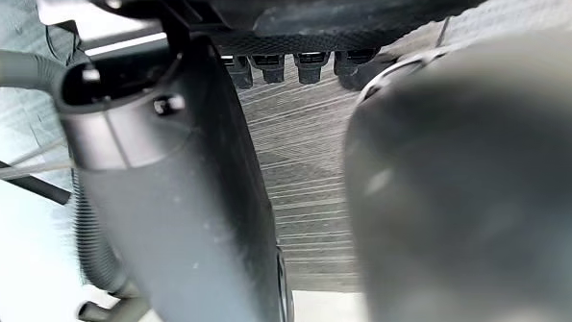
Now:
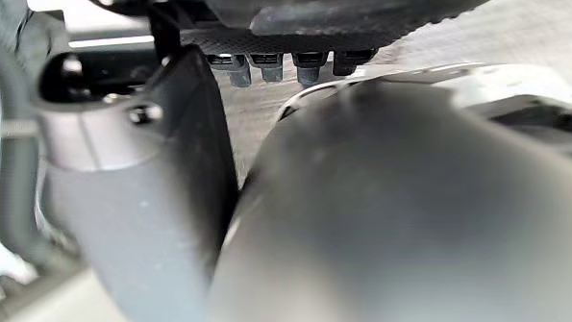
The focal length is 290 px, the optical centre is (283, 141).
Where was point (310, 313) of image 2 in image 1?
out of view
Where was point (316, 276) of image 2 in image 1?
out of view
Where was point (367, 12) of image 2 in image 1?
on the gripper
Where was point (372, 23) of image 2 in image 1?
on the gripper
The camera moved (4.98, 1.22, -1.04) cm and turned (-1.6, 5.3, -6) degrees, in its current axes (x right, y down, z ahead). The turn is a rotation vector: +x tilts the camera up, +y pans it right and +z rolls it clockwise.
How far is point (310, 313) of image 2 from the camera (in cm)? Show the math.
In image 1: out of view, so can't triangulate
Estimated depth ≈ 4.9 cm
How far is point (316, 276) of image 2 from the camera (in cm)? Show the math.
In image 1: out of view, so can't triangulate
Estimated depth ≈ 5.3 cm
